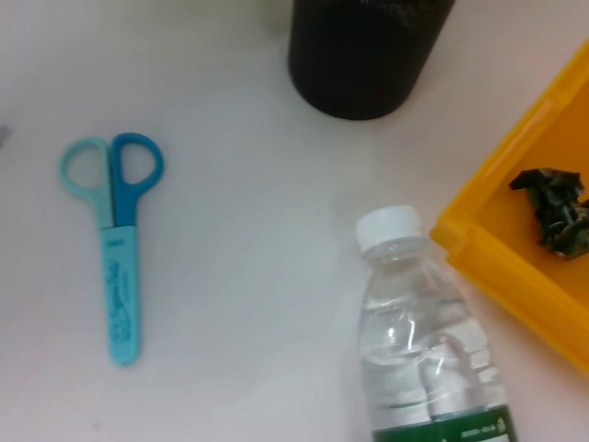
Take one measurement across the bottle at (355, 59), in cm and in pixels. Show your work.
Actual size ≈ 7.6 cm
Edge pixels: (289, 59), (425, 59)
Apparent size = 425 − 289 = 136 px
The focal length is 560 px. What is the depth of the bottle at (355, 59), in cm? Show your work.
Depth = focal length × actual size / apparent size = 560 × 7.6 / 136 = 31.3 cm
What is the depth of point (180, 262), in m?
0.287
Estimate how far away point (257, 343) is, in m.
0.276
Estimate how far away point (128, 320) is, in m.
0.269
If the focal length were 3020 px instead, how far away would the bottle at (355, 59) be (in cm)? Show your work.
Depth = focal length × actual size / apparent size = 3020 × 7.6 / 136 = 168.8 cm
